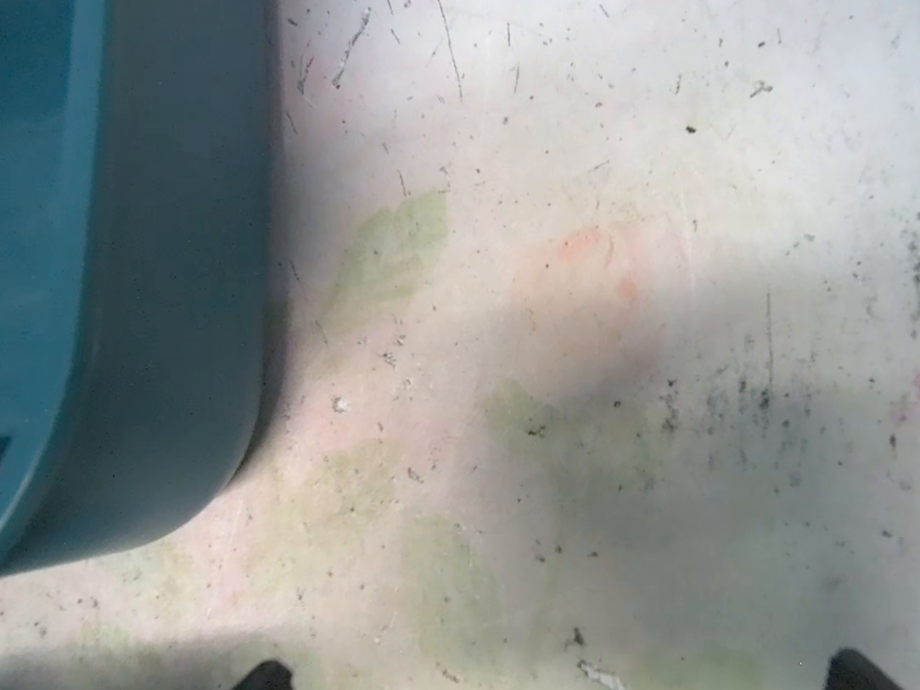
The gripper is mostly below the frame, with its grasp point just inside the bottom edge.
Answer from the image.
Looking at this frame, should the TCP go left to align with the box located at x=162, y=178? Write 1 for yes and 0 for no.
1
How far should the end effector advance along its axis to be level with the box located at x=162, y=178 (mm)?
~64 mm
